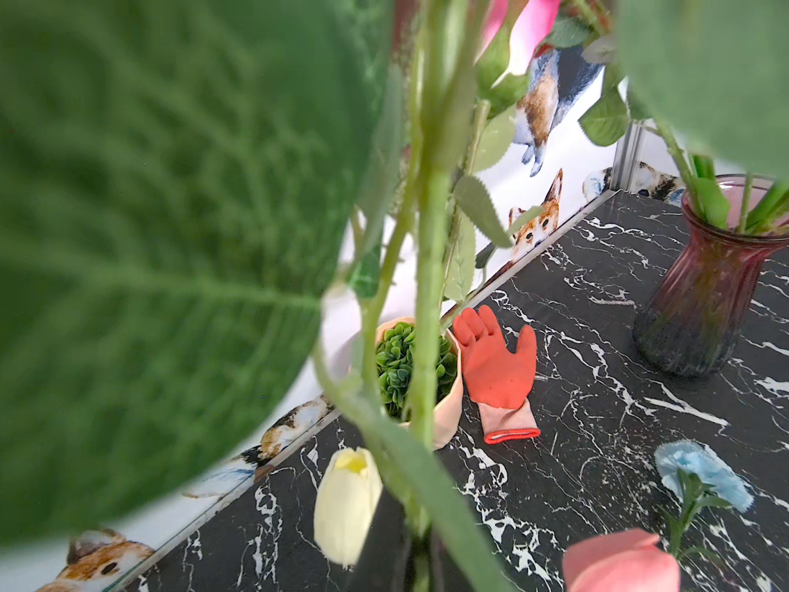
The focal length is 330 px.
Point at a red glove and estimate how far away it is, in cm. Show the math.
Position in the image: (498, 373)
Edges: (488, 306), (517, 438)
Apparent size = √((517 - 488)² + (438 - 306)²) = 135 px
Actual size ≈ 19.4 cm
Depth = focal length · actual size / apparent size = 330 · 19.4 / 135 = 47.4 cm
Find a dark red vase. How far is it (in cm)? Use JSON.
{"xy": [686, 329], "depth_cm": 36.8}
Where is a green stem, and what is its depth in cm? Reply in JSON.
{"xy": [745, 212], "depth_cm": 27.9}
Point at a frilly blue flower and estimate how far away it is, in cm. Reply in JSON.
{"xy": [692, 457], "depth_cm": 31.5}
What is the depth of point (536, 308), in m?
0.54
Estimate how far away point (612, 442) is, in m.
0.39
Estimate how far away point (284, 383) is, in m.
0.06
